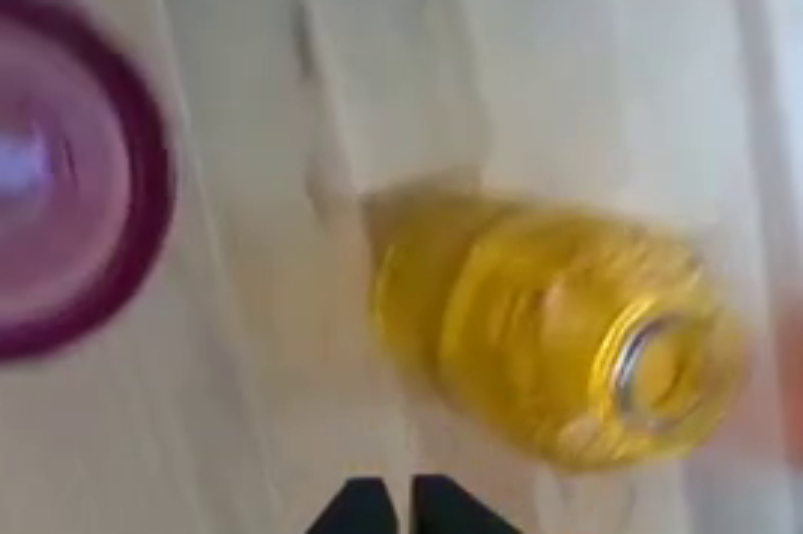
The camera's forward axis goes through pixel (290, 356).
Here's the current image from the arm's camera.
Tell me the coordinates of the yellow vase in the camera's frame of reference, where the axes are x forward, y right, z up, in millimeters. (206, 53, 5)
